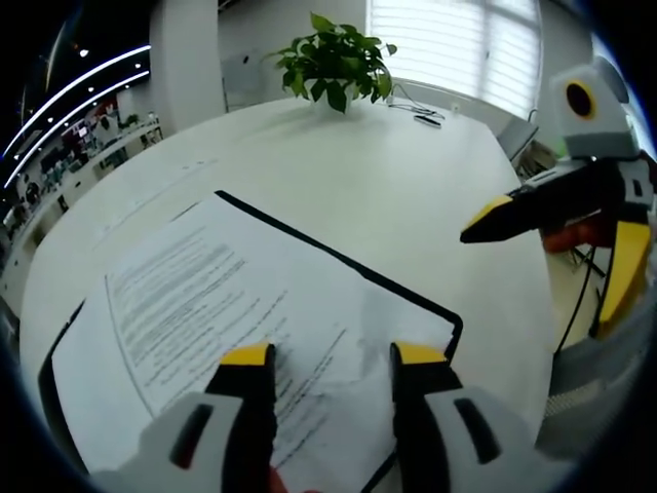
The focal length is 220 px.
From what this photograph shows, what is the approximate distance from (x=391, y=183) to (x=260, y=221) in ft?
0.602

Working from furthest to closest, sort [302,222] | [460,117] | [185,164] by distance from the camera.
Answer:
1. [460,117]
2. [185,164]
3. [302,222]

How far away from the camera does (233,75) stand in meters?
2.182

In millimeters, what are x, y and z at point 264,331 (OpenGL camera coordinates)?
(-43, -55, -128)

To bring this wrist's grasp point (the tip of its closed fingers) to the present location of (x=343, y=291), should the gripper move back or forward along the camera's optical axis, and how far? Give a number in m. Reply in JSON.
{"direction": "forward", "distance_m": 0.035}

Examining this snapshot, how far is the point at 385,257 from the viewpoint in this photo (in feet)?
0.615

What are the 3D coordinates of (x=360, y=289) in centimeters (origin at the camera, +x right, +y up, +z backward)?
(2.1, -3.1, -15.2)

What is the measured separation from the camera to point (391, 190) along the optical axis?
0.883 feet

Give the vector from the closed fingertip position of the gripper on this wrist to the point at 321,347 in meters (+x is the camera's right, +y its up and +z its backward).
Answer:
(-0.009, -0.003, -0.005)

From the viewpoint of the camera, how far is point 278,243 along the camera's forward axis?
0.185m

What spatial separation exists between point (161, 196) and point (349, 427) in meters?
0.393

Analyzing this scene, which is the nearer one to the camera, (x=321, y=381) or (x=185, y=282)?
(x=321, y=381)

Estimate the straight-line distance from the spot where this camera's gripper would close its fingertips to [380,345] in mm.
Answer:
27

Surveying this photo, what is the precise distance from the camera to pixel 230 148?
1.334ft

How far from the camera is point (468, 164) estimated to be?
0.373 metres

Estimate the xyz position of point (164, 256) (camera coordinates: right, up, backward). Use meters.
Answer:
(-0.169, -0.010, -0.172)

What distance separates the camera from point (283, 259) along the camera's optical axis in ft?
0.564

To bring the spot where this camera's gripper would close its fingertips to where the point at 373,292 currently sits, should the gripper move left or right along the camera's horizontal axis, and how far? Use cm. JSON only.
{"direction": "right", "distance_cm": 2.6}

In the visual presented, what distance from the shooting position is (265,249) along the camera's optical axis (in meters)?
0.181

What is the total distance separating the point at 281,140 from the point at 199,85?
2.559 m

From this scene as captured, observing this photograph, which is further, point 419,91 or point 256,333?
point 419,91

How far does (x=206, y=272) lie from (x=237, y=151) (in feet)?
1.059

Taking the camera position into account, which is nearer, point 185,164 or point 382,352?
point 382,352

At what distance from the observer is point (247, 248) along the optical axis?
0.181m

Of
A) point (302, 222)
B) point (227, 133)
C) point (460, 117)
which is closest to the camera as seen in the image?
point (302, 222)

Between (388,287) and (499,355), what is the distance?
11.4 cm

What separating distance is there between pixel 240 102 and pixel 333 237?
3.431 meters
